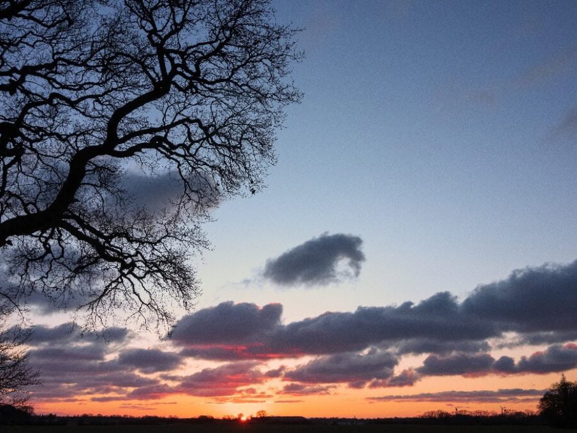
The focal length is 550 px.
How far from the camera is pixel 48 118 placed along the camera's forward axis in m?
13.8

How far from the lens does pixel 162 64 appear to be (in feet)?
43.3

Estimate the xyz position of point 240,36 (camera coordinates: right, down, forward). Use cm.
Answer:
(-120, -445, 1365)

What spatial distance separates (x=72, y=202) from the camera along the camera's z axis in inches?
547

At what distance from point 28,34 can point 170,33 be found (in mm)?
3456

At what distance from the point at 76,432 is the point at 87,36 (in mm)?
37867

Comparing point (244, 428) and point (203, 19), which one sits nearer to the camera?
point (203, 19)

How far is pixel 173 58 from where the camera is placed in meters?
13.4

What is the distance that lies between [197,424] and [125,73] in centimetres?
4749

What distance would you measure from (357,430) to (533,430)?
19.0 metres

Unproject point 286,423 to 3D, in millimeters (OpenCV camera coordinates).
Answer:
(-213, 21959, 58565)

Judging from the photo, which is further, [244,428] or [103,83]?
[244,428]

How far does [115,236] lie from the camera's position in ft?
47.1

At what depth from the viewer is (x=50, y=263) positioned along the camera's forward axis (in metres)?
14.7

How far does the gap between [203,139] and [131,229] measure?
309cm

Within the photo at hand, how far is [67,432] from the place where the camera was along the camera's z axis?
147ft

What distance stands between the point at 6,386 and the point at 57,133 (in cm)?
621

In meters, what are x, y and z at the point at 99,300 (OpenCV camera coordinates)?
(-5.12, 2.27, 14.87)

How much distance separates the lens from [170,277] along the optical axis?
14.3 meters

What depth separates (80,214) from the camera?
14286 millimetres

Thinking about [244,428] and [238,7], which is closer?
[238,7]
